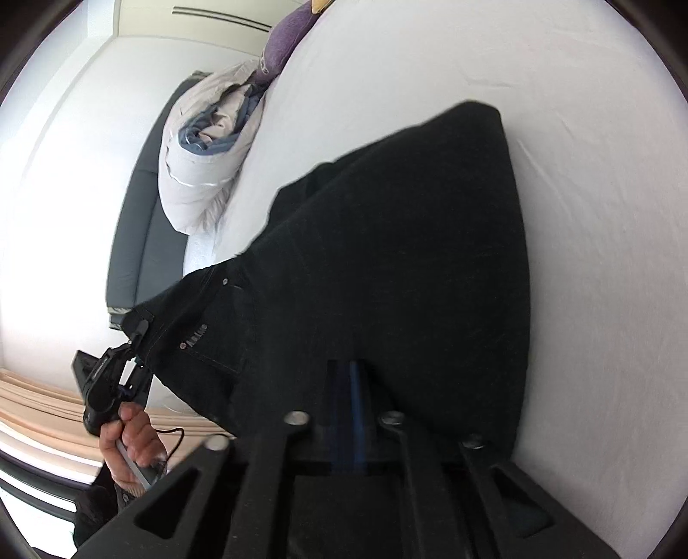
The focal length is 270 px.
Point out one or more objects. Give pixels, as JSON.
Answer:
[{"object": "bed", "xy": [602, 215]}, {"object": "pants", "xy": [387, 267]}]

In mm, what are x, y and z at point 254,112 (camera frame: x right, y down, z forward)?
(-306, -633, 708)

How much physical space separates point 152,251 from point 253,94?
1031 millimetres

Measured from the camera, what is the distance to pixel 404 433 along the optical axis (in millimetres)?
75

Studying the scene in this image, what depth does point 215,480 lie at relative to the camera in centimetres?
5.1

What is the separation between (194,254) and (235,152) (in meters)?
0.596

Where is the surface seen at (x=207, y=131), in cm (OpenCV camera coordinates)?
(-43.6, -52.9, 64.0)

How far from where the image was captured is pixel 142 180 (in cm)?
116.9

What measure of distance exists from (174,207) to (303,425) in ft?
3.359

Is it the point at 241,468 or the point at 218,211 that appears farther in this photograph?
the point at 218,211

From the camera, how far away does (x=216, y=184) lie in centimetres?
75.5

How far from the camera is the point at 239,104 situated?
716 mm

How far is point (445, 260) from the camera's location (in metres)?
0.098

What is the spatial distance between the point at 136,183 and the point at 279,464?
184.3 centimetres

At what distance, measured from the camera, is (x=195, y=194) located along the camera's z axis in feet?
2.471

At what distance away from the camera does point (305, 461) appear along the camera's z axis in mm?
67

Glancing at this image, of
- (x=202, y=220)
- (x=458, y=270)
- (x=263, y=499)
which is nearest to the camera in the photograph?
(x=263, y=499)

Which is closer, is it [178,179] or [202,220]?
[178,179]
